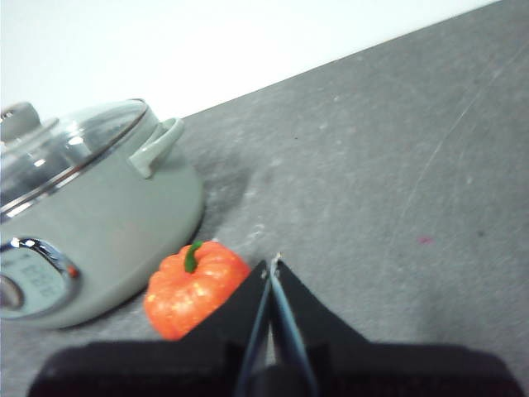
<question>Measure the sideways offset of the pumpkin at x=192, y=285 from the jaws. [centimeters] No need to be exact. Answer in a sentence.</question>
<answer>The TCP must translate sideways to align with the pumpkin at x=192, y=285, by 6 cm left.</answer>
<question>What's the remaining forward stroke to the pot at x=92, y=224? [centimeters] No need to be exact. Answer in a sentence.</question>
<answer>The approach depth from the fingertips to the pot at x=92, y=224 is about 17 cm.</answer>
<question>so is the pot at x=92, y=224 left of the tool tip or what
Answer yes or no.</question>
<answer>yes</answer>
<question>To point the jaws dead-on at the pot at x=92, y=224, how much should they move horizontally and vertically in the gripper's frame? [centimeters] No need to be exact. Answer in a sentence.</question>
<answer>Aligning the claw with the pot at x=92, y=224 in the gripper's frame takes 15 cm left and 6 cm down.</answer>
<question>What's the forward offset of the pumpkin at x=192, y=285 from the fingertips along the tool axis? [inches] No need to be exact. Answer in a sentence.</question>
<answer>The fingertips would come level with the pumpkin at x=192, y=285 after a forward move of 4 in.</answer>
